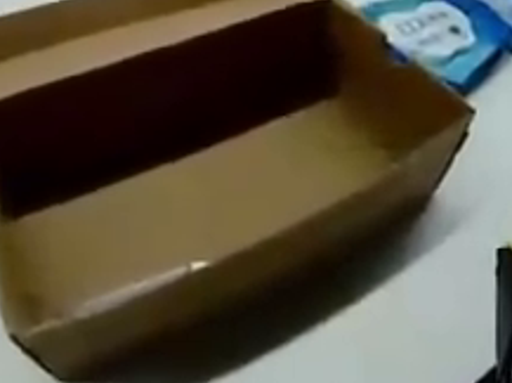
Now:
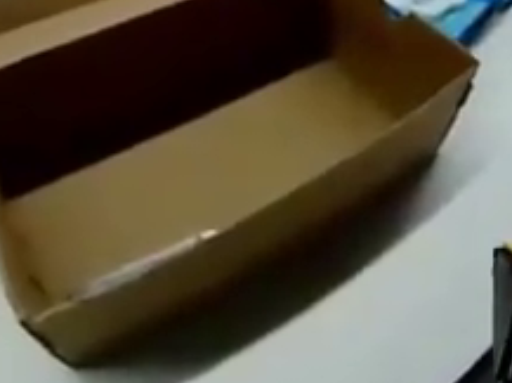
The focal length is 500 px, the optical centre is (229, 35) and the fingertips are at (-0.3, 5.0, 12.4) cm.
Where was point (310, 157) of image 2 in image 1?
[306, 194]
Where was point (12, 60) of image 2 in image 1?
[23, 88]
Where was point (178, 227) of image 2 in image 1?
[171, 255]
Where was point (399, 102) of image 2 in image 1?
[397, 145]
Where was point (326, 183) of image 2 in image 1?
[321, 221]
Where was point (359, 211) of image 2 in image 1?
[352, 248]
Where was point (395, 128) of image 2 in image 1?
[391, 170]
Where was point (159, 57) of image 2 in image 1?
[164, 92]
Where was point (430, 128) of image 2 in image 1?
[426, 172]
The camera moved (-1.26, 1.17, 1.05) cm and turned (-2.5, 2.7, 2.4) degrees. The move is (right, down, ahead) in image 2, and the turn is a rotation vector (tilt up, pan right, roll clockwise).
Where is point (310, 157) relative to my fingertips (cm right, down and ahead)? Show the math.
Same point in image 1: (306, 194)
Lens distortion: too large to triangulate
Depth by eye ~ 33.8 cm
Right of the camera ~ 5.6 cm
Down from the camera ~ 8.4 cm
From the fingertips = (right, down, depth) - fingertips = (5.6, 8.4, 33.8) - (-0.3, 5.0, 12.4) = (5.9, 3.4, 21.4) cm
Between the fingers? no
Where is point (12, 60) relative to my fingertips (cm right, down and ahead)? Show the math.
Same point in image 1: (23, 88)
Lens distortion: too large to triangulate
Depth by eye ~ 27.7 cm
Right of the camera ~ -12.8 cm
Down from the camera ~ 1.5 cm
From the fingertips = (right, down, depth) - fingertips = (-12.8, 1.5, 27.7) - (-0.3, 5.0, 12.4) = (-12.5, -3.5, 15.3) cm
Between the fingers? no
